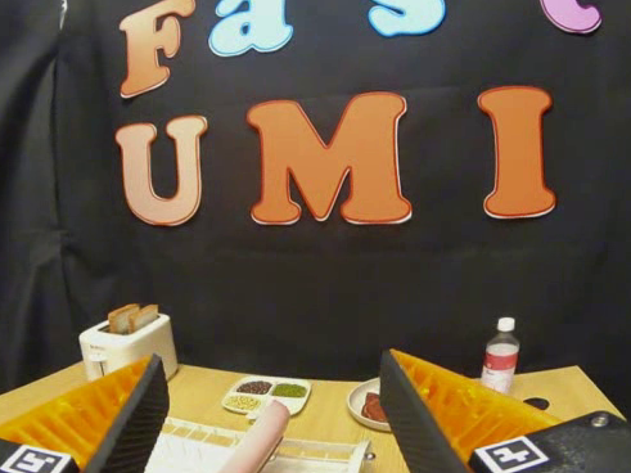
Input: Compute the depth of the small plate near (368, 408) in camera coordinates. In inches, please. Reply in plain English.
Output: The camera sees the small plate near (368, 408) at a depth of 26.4 in.
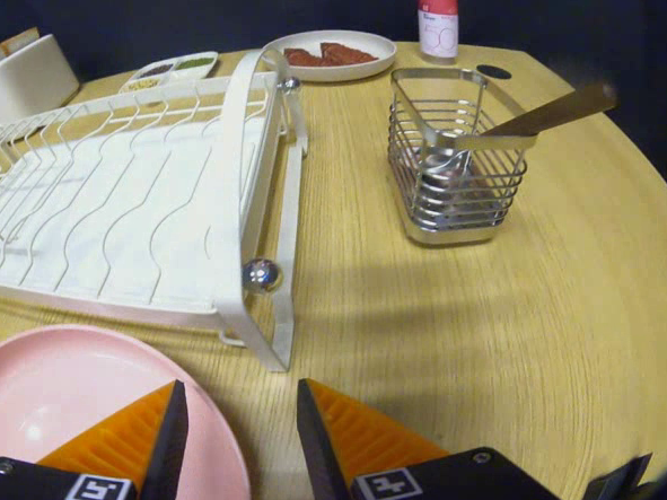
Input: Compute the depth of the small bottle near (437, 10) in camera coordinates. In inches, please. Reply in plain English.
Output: The camera sees the small bottle near (437, 10) at a depth of 15.1 in.
